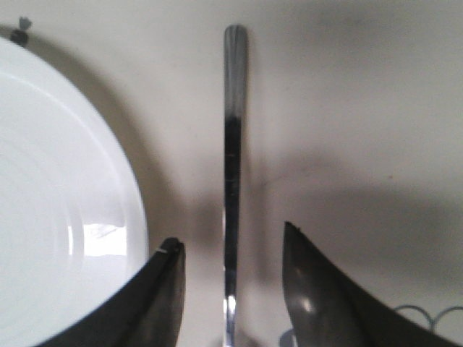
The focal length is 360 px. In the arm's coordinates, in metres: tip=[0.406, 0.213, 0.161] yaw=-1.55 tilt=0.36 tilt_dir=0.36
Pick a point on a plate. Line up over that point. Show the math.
Plate: pixel (74, 238)
Going straight down, the gripper lands at: (249, 234)
Gap right in the image ≈ -0.079 m
Gap up in the image ≈ 0.000 m
Image right, in the arm's axes = (cos(yaw), sin(yaw)) = (cos(-1.55), sin(-1.55)) = (0.021, -1.000)
Image up, in the arm's axes = (-sin(yaw), cos(yaw)) = (1.000, 0.021)
Move = gap right * image right + gap up * image up = -0.079 * (0.021, -1.000) + 0.000 * (1.000, 0.021) = (-0.002, 0.079) m
Goal = tip + move = (0.406, 0.213) + (-0.002, 0.079) = (0.404, 0.292) m
Distance to move = sqrt((-0.002)^2 + 0.079^2) = 0.079 m
Lined up before the move (within 0.02 m)? 0.079 >= 0.02, so no
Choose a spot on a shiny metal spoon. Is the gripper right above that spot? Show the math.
Shiny metal spoon: pixel (235, 37)
Going straight down, the gripper lands at: (249, 234)
Gap right in the image ≈ -0.004 m
Gap up in the image ≈ 0.086 m
Image right, in the arm's axes = (cos(yaw), sin(yaw)) = (cos(-1.55), sin(-1.55)) = (0.021, -1.000)
Image up, in the arm's axes = (-sin(yaw), cos(yaw)) = (1.000, 0.021)
Move = gap right * image right + gap up * image up = -0.004 * (0.021, -1.000) + 0.086 * (1.000, 0.021) = (0.086, 0.006) m
Goal = tip + move = (0.406, 0.213) + (0.086, 0.006) = (0.492, 0.219) m
Distance to move = sqrt(0.086^2 + 0.006^2) = 0.086 m
Lined up (within 0.02 m)? 0.086 >= 0.02, so no
